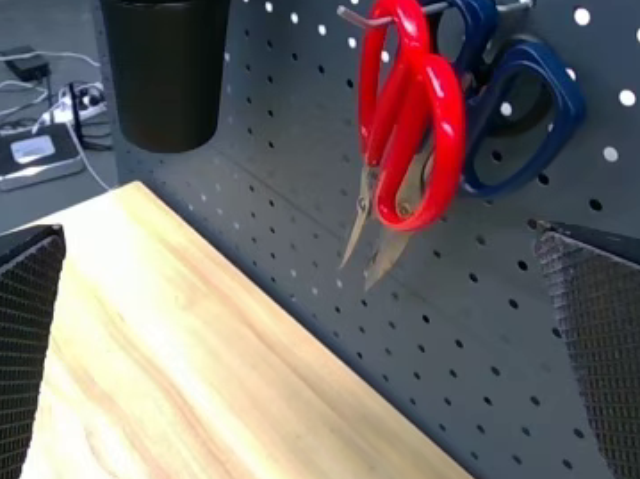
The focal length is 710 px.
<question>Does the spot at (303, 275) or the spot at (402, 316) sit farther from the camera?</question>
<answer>The spot at (303, 275) is the more distant one.</answer>
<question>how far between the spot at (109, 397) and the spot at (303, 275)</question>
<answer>15.4 cm or so.</answer>
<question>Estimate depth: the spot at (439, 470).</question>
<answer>The camera is 42.6 cm from the spot at (439, 470).</answer>
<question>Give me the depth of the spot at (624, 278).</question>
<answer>Looks like 9.0 cm.</answer>
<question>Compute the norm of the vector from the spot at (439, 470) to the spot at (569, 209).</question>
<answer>20.3 cm or so.</answer>
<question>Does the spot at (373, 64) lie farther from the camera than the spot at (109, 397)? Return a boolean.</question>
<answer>False</answer>
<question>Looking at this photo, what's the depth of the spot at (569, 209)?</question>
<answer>Close to 28.7 cm.</answer>
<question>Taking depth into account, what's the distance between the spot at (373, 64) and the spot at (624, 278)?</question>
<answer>It comes to 22.6 cm.</answer>
